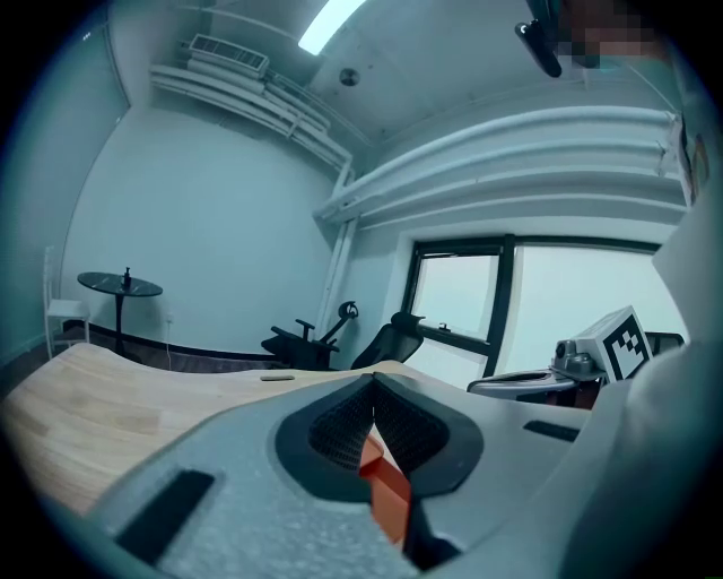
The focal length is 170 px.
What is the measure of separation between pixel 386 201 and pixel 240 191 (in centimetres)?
156.5

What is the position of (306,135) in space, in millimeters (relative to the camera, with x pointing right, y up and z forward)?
(-684, 1800, 1530)

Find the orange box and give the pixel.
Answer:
[388, 492]

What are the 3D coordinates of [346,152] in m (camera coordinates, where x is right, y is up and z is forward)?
(-0.230, 1.649, 1.719)

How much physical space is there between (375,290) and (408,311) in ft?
1.276

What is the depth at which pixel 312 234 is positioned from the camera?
82.09 inches

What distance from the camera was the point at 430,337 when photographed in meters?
1.427

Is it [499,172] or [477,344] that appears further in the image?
[477,344]

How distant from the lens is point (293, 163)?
1780 millimetres

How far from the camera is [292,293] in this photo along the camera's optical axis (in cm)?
198.2

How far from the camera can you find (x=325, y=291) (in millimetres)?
1945

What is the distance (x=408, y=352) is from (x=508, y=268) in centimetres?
94.1

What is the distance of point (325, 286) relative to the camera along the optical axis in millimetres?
1966

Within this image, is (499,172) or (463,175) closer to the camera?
(499,172)

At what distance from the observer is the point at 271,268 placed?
1797mm

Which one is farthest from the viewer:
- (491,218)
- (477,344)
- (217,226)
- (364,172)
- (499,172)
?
(364,172)

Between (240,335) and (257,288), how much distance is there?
0.558 metres

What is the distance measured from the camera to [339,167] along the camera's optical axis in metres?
1.930
